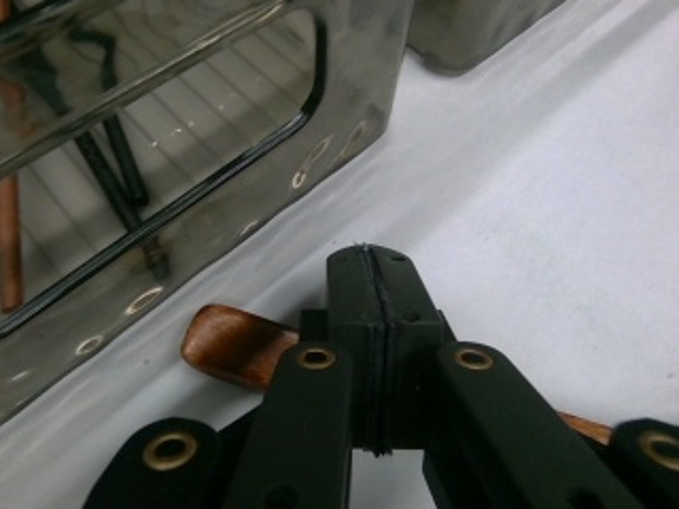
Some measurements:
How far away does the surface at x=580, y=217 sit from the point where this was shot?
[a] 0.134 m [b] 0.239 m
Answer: a
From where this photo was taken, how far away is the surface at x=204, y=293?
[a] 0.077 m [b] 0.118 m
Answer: b
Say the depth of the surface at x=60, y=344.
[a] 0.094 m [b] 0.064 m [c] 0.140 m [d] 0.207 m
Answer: a
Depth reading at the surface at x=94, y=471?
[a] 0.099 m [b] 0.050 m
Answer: a
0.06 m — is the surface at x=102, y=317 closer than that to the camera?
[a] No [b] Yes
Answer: a
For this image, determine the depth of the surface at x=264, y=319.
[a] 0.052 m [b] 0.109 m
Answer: b
